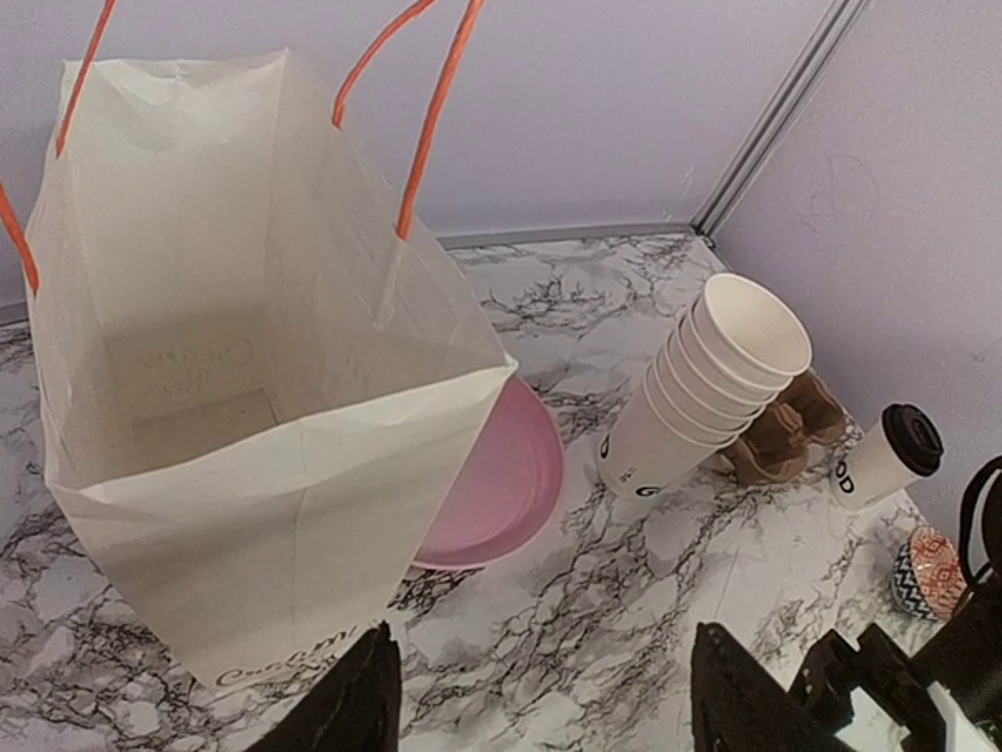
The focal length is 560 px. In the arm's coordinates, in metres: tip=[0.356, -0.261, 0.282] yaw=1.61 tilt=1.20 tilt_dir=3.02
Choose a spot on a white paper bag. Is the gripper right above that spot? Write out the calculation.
White paper bag: pixel (223, 190)
Spot straight below the gripper: (379, 736)
Gap right in the picture ≈ -0.147 m
Gap up in the picture ≈ 0.216 m
Picture right, in the arm's axes = (cos(yaw), sin(yaw)) = (cos(1.61), sin(1.61)) = (-0.039, 0.999)
Picture up, in the arm's axes = (-sin(yaw), cos(yaw)) = (-0.999, -0.039)
Move = gap right * picture right + gap up * picture up = -0.147 * (-0.039, 0.999) + 0.216 * (-0.999, -0.039) = (-0.210, -0.155) m
Goal = tip + move = (0.356, -0.261) + (-0.210, -0.155) = (0.146, -0.416) m
Distance to move = sqrt((-0.210)^2 + (-0.155)^2) = 0.261 m
Lined up (within 0.02 m)? 0.261 >= 0.02, so no
